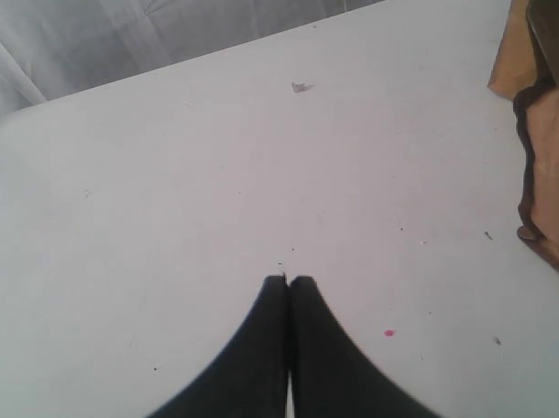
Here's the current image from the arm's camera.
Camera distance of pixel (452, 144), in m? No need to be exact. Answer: 0.37
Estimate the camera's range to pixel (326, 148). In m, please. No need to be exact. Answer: 0.41
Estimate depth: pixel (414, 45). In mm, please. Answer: 516
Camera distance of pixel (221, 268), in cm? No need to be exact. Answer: 33
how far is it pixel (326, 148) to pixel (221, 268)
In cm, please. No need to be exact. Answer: 15
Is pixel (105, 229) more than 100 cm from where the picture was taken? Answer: no
